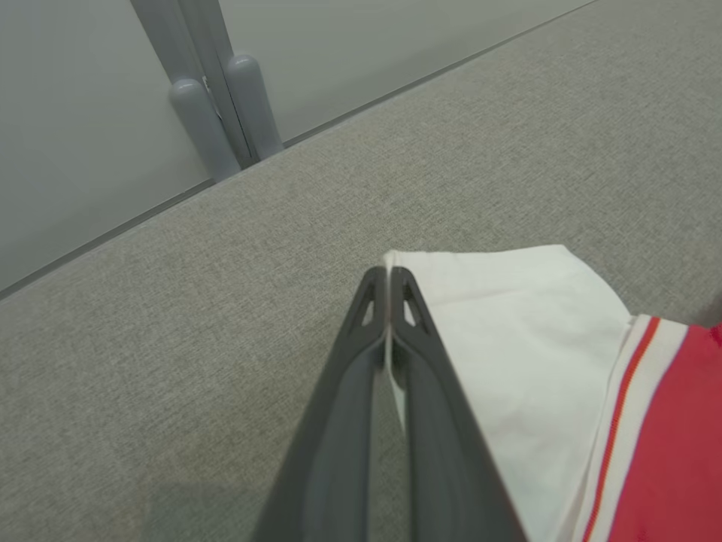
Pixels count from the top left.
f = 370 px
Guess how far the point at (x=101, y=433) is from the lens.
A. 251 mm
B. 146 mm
B
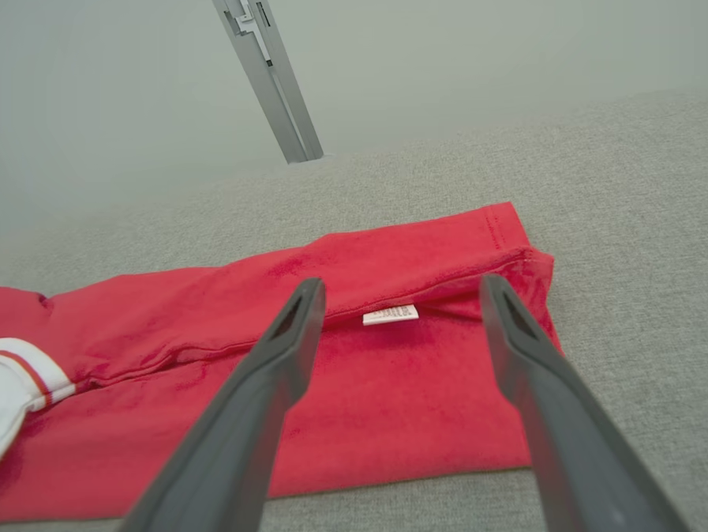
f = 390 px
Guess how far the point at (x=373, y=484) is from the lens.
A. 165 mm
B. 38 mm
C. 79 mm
A
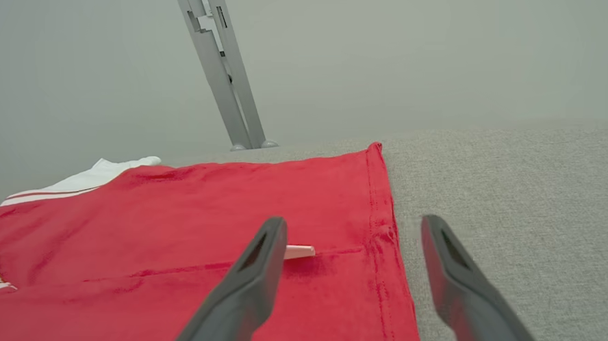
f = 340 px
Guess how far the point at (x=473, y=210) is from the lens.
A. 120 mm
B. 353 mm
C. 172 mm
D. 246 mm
D
